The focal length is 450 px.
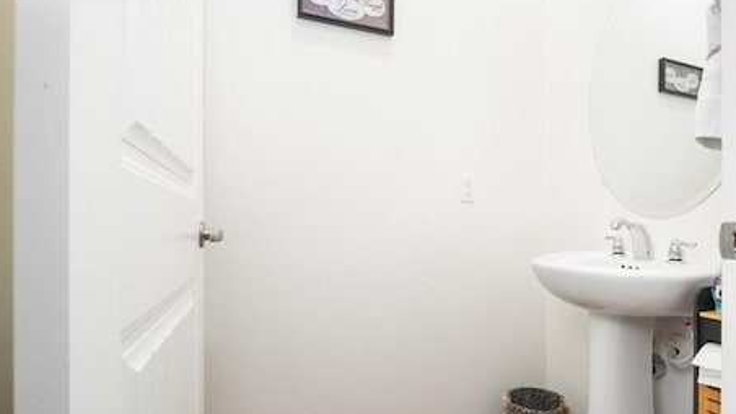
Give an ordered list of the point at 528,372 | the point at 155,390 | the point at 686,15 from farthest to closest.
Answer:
the point at 528,372 > the point at 686,15 > the point at 155,390

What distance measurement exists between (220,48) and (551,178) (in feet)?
4.28

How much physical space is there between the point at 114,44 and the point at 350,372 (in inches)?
52.4

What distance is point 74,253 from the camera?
0.34 meters

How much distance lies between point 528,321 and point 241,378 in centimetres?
111

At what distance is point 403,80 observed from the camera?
164cm

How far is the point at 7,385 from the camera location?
0.39 m

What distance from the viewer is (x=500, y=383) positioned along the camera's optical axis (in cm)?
171

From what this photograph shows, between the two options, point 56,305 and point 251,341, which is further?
point 251,341

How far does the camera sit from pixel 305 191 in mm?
1514

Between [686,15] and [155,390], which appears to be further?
[686,15]

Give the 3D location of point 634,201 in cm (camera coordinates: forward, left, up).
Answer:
(142, -91, 2)

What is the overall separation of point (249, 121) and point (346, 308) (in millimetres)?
682

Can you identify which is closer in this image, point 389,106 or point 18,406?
point 18,406

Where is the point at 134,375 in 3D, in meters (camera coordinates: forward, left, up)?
(0.49, 0.24, -0.18)

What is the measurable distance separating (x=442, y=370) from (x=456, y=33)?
1287 millimetres

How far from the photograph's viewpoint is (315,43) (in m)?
1.53

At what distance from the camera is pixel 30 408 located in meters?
0.33

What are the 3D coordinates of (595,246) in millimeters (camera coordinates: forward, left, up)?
(1559, -846, -148)

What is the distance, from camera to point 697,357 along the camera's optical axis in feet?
2.93

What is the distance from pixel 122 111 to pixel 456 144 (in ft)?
4.60

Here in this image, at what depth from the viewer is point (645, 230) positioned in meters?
1.36

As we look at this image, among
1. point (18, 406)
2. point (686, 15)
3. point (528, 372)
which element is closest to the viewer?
point (18, 406)
